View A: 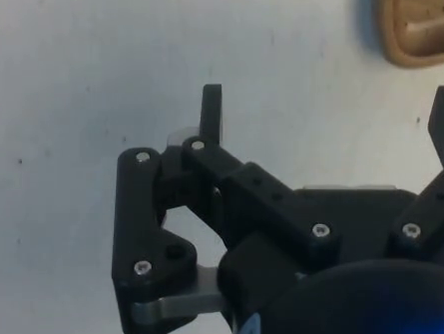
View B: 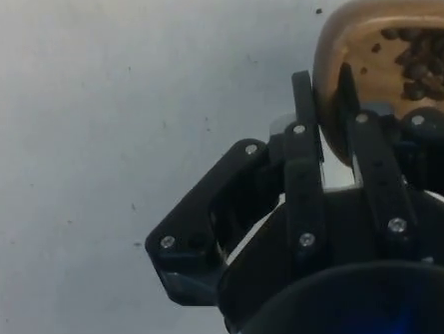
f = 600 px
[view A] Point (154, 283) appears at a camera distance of 14.2 cm.
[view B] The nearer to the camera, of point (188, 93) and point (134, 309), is point (188, 93).
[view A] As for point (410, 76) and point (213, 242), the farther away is point (213, 242).
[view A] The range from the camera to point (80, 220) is 41.3 cm.
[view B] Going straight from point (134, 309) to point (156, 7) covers 24.3 cm.
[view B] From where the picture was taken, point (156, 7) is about 37.5 cm away.
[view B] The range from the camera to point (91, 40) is 38.7 cm.
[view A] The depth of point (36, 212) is 41.0 cm.
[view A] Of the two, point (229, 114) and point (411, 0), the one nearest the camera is point (411, 0).
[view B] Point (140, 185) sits 43.5 cm from the camera.
